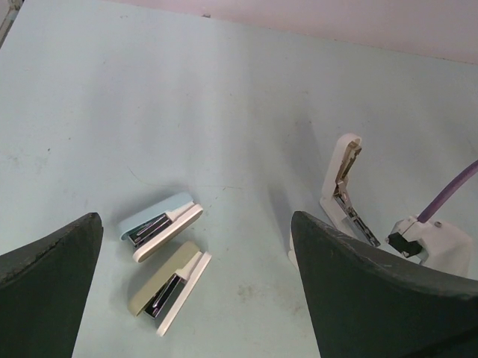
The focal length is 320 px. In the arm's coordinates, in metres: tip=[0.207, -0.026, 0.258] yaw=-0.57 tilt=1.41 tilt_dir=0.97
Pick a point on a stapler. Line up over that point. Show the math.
Stapler: pixel (158, 223)
Going straight down, the gripper lands at: (165, 302)
Error right in the image ~ -0.013 m
Error up in the image ~ 0.090 m
Image right, in the arm's axes = (cos(yaw), sin(yaw)) = (cos(-0.57), sin(-0.57)) = (0.842, -0.540)
Image up, in the arm's axes = (-sin(yaw), cos(yaw)) = (0.540, 0.842)
Move = error right * image right + error up * image up = -0.013 * (0.842, -0.540) + 0.090 * (0.540, 0.842) = (0.038, 0.083) m
New position = tip + move = (0.207, -0.026) + (0.038, 0.083) = (0.245, 0.057) m
Length of the move = sqrt(0.038**2 + 0.083**2) = 0.091 m
Lined up before the move (within 0.02 m)? 0.091 >= 0.02, so no
